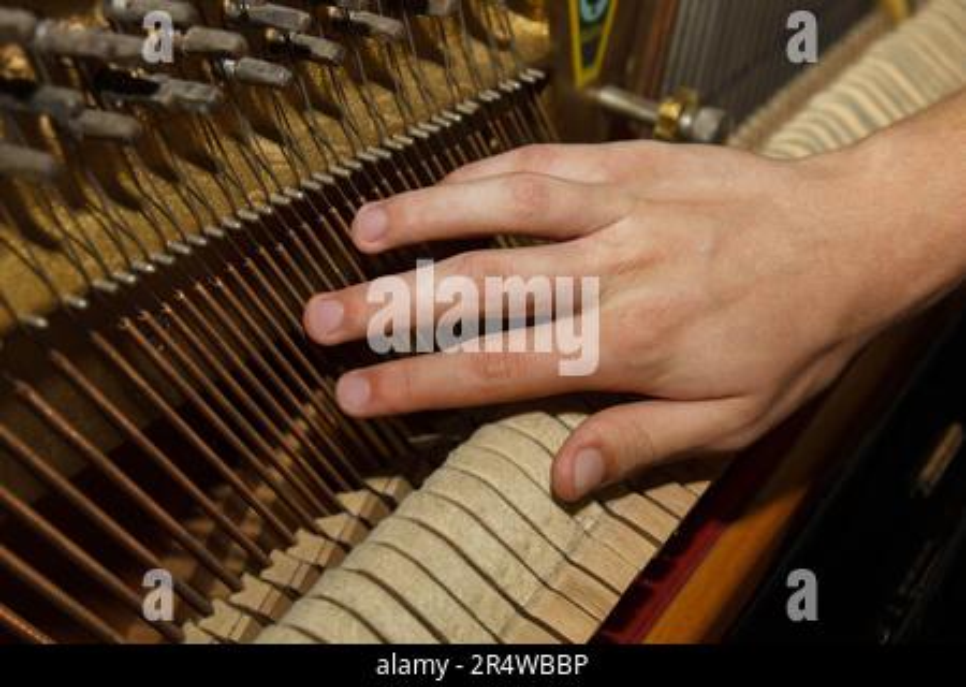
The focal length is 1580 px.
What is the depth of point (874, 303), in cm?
63.8
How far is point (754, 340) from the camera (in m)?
0.60
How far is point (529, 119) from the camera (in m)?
0.71
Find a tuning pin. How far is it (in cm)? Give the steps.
Position in the image: (157, 91)
Endpoints: (95, 82), (222, 99)
Span in the image = sqrt((222 - 95)**2 + (99 - 82)**2) = 128 px
Real span ~ 4.2 cm
Depth = focal length * real span / span in the image = 1580 * 4.2 / 128 = 51.8 cm
